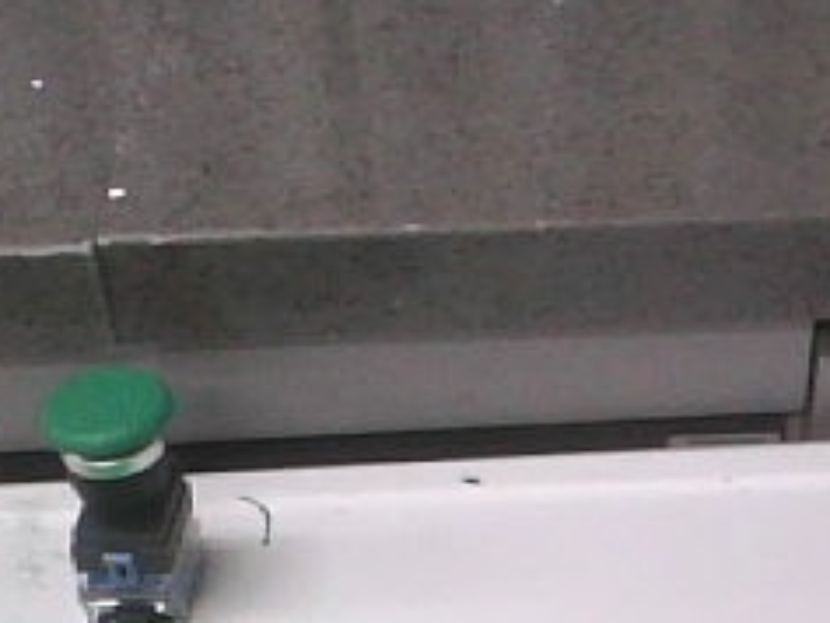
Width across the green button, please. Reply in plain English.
Edge to edge, the green button spans 36 mm.

